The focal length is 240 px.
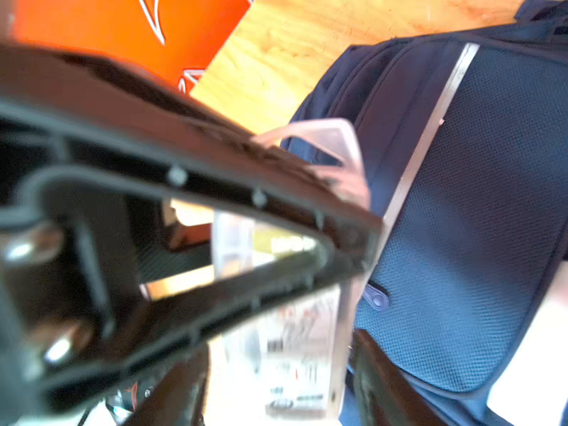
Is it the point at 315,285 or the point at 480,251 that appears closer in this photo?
the point at 315,285

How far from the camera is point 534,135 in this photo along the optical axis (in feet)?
0.56

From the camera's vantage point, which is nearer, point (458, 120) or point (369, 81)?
point (458, 120)

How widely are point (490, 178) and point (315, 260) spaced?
0.19 metres

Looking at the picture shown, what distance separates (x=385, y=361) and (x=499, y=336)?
154 mm

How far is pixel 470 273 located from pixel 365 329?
8.9cm

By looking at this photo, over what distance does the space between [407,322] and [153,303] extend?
0.20 metres

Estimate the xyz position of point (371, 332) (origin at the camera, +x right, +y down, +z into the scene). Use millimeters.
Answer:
(74, 94, 205)

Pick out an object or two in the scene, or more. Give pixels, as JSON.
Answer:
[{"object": "clear pack", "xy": [292, 350]}]

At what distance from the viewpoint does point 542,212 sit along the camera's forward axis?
0.17 meters

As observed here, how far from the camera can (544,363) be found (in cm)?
16.3

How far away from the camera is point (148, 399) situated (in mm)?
63

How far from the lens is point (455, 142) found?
0.18m

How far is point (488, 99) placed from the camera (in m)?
0.18

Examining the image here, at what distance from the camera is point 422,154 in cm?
19.0

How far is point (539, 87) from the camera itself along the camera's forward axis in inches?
6.73

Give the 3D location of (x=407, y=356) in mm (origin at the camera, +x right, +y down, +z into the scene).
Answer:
(99, 106, 194)

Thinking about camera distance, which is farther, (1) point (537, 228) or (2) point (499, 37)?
(2) point (499, 37)
